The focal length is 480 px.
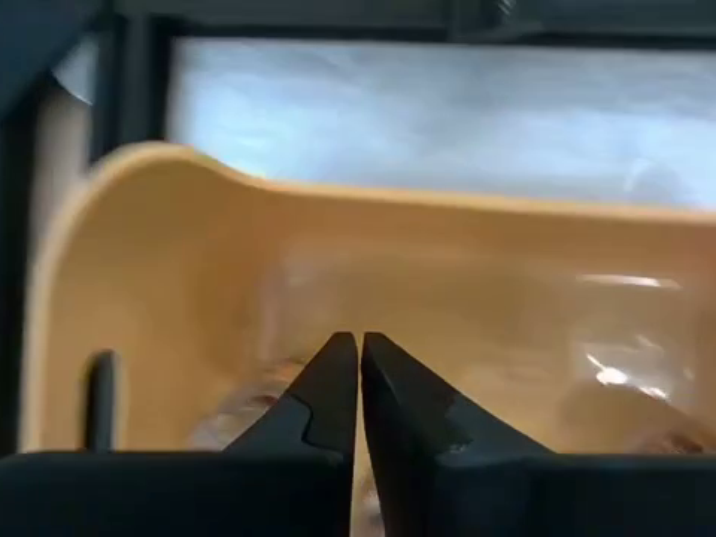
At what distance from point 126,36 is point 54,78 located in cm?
3.1

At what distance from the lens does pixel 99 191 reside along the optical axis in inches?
3.84

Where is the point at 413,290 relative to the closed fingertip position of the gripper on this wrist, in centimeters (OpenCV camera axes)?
(1.8, -1.3, 5.4)

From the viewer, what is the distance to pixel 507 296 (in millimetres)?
162

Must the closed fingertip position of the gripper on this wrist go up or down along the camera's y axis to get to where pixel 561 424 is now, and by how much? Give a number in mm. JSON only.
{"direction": "down", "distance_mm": 31}

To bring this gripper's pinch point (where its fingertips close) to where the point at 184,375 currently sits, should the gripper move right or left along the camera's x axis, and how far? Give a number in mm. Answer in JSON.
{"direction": "left", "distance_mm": 54}

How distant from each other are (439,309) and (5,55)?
17.0 centimetres

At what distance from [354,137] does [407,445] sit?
0.394ft

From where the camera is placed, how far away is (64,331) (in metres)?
0.104

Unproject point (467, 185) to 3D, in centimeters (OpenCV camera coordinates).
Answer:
(3.6, -2.7, 16.3)

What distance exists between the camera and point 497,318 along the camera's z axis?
163 millimetres

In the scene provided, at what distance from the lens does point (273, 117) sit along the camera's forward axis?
6.62 inches

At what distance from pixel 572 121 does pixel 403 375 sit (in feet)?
0.386

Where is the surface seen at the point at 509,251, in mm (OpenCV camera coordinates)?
(48, -5, 159)

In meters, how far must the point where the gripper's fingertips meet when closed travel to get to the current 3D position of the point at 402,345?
0.057

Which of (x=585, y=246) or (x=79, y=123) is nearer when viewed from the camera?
(x=585, y=246)

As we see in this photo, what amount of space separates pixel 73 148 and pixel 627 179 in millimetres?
195

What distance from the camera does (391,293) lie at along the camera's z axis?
0.539 ft

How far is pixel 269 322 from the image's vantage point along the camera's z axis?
16.8cm

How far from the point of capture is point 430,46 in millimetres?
162

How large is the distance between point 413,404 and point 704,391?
0.442 ft

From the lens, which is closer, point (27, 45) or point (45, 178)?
point (27, 45)

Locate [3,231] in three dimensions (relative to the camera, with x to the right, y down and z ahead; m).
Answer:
(-0.132, -0.014, 0.168)

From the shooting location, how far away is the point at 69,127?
17.6cm
